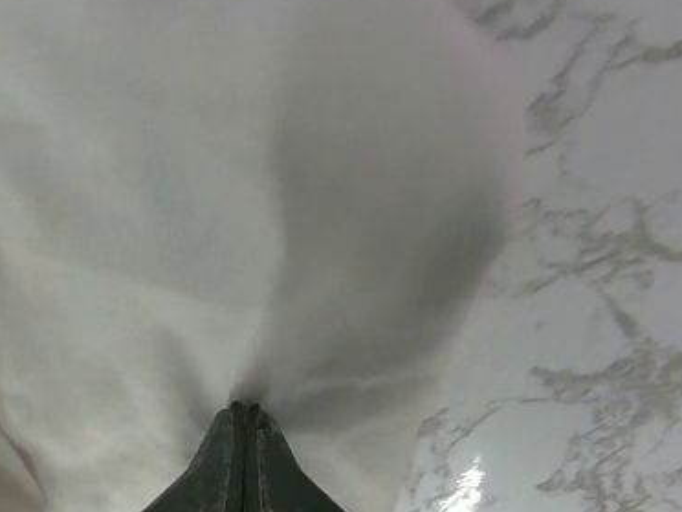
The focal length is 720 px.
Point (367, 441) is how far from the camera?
Approximately 15 centimetres.
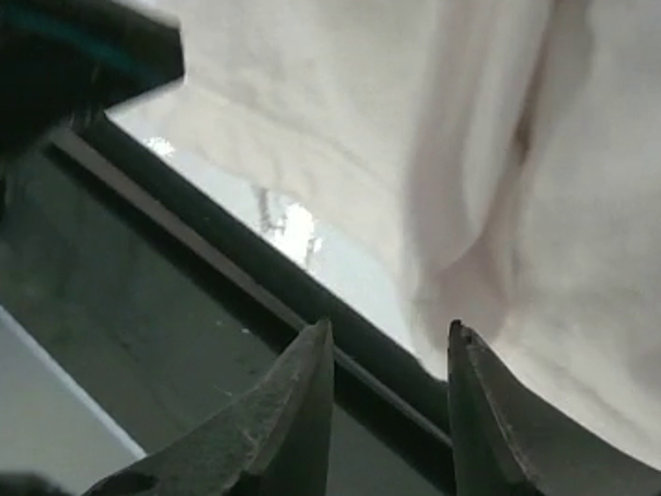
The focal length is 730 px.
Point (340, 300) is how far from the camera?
Approximately 24 centimetres.
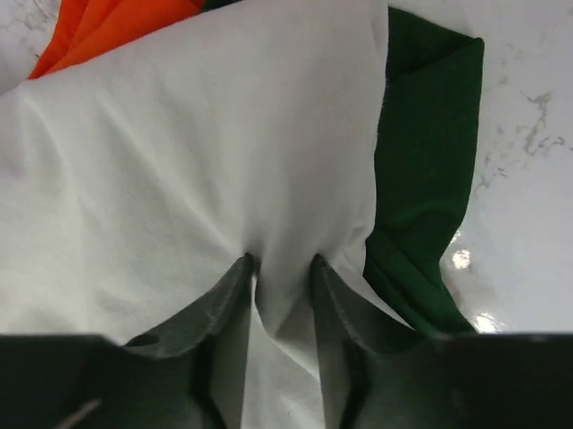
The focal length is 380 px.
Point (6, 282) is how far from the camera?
Approximately 16 centimetres.
